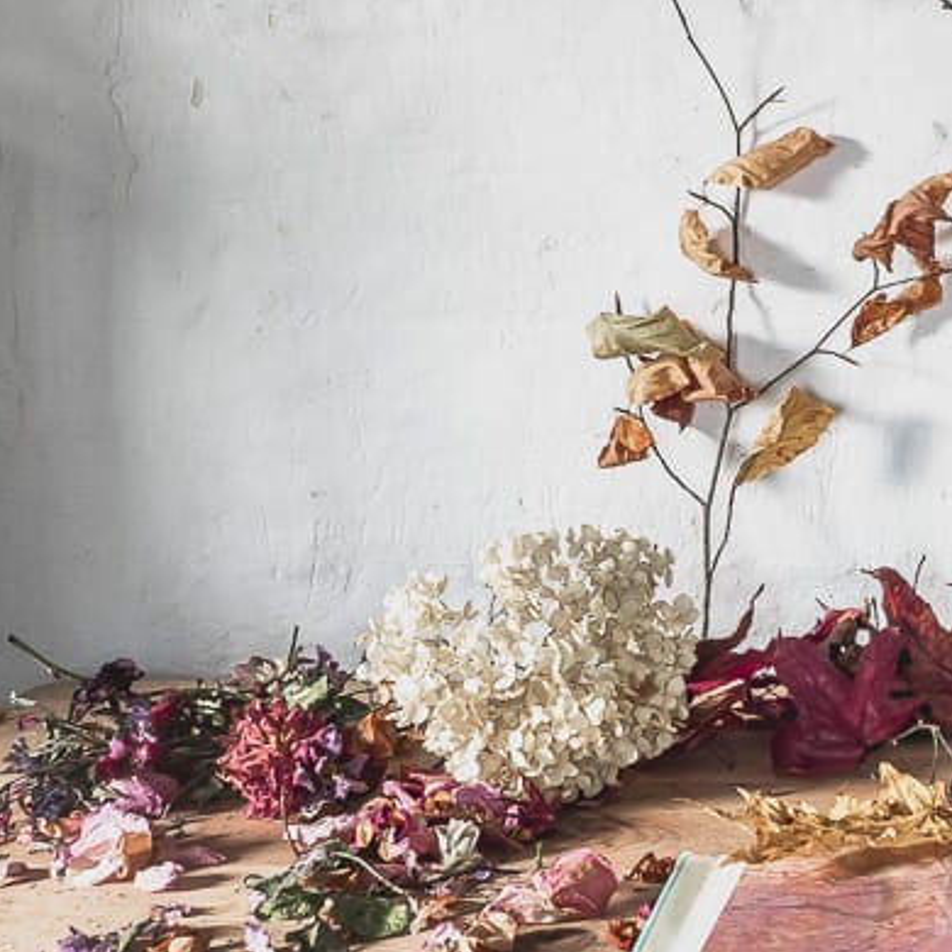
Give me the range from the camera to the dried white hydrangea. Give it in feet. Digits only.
3.7
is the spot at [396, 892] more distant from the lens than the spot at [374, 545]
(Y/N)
N.
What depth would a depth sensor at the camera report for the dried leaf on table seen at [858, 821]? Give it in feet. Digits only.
3.5
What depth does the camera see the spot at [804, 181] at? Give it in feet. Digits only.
4.3
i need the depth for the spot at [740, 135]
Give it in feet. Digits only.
4.3
